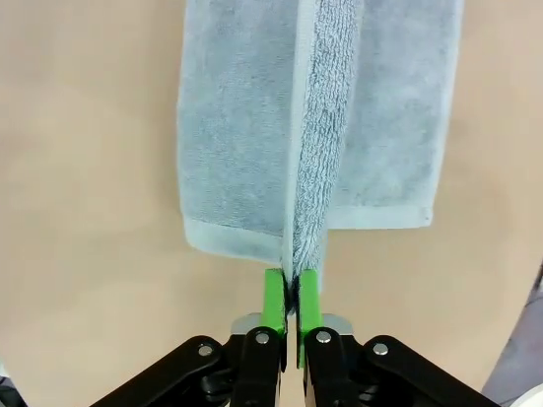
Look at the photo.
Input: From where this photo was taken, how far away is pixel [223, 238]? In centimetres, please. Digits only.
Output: 25.1
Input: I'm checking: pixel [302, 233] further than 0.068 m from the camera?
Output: yes
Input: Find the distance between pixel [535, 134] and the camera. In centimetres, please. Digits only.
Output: 24.2
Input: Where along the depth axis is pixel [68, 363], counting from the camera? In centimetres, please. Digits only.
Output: 29.5
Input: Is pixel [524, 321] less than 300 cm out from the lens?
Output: yes
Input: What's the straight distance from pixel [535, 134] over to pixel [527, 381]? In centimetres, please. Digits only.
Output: 267.8
